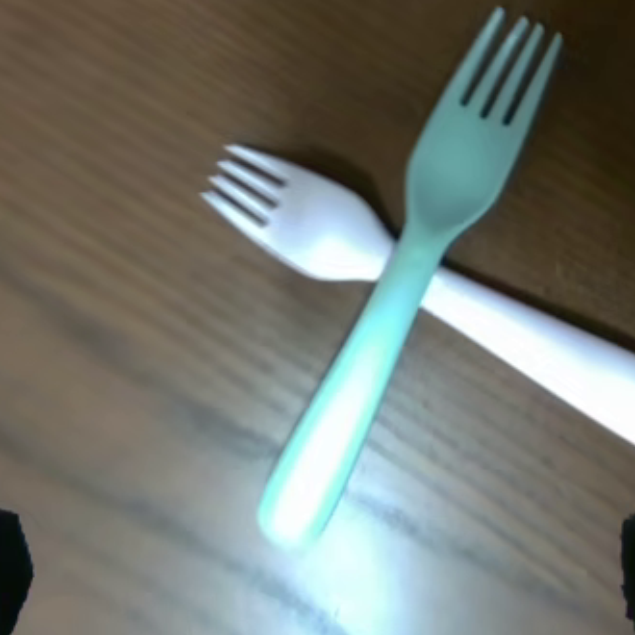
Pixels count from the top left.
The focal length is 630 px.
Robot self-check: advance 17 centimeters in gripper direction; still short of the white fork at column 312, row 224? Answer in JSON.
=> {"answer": false}
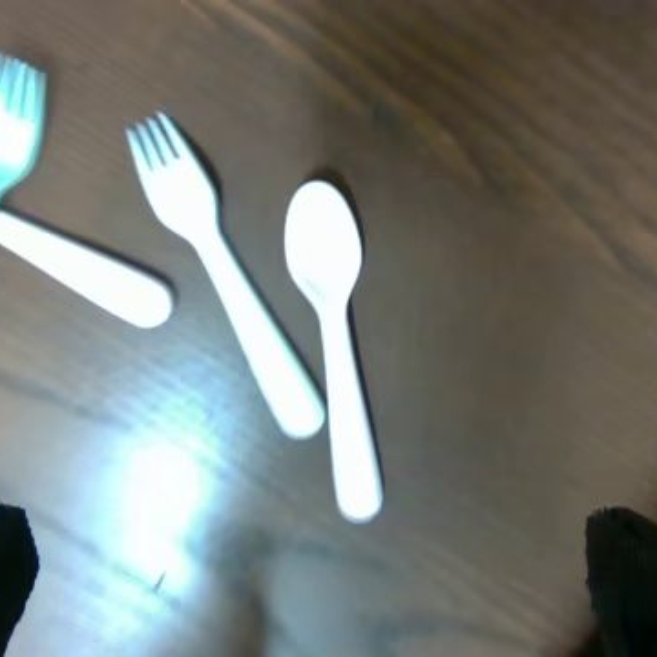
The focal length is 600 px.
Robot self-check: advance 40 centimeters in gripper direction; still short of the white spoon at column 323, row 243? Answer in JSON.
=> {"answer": false}
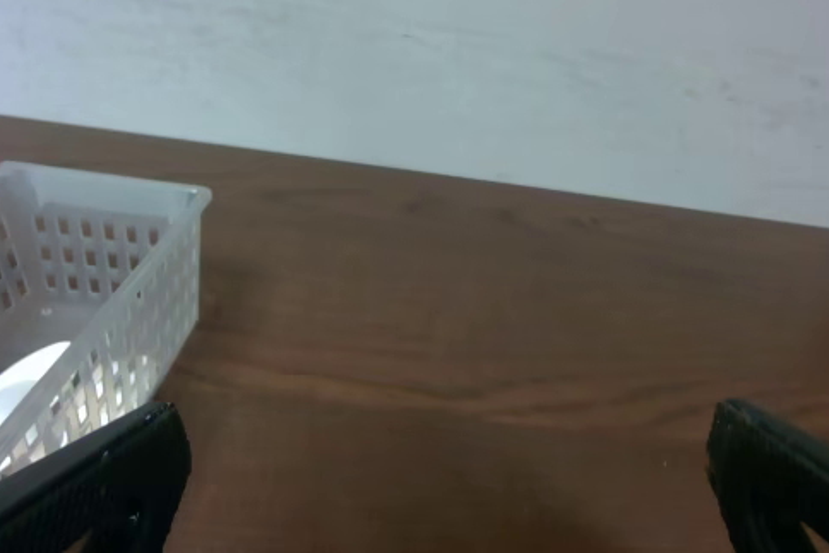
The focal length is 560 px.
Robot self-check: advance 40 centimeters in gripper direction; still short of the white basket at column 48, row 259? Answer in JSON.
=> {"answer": false}
